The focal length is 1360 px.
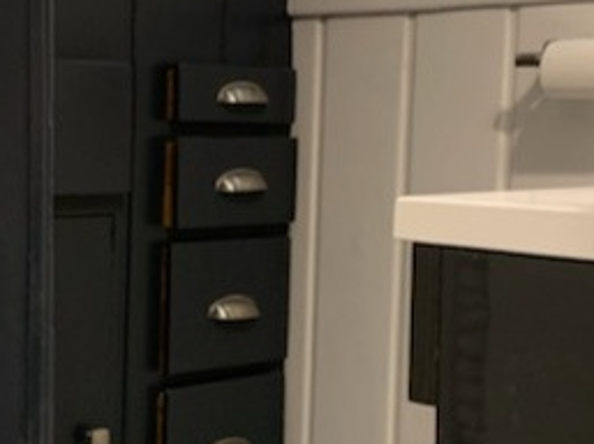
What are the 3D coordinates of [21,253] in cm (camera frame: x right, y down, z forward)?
(-21, 2, 101)

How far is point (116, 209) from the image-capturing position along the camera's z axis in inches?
72.8

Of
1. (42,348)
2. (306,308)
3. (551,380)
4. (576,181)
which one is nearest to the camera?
(551,380)

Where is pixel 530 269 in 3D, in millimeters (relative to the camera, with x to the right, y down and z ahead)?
(112, 23, 669)

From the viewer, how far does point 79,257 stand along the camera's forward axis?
1806 millimetres

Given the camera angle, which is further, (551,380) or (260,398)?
(260,398)

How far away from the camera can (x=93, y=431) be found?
184cm

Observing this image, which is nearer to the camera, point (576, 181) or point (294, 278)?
point (576, 181)

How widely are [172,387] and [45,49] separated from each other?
0.98m

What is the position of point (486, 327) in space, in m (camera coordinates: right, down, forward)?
(0.09, 0.05, 0.69)

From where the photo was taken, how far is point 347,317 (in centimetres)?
199

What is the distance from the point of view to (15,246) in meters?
1.01

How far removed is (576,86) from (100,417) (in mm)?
763

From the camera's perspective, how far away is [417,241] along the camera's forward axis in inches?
28.3

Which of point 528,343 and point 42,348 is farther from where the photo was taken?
point 42,348

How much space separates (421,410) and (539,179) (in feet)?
1.16

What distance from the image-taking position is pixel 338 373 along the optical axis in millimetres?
2007

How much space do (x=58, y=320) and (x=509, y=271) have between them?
119cm

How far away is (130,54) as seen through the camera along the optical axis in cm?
189

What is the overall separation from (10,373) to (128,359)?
0.88m

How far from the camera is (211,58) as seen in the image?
1.98 m

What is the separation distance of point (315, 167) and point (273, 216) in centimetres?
10

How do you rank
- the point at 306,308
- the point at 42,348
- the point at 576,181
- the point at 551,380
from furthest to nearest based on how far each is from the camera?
the point at 306,308 > the point at 576,181 > the point at 42,348 > the point at 551,380
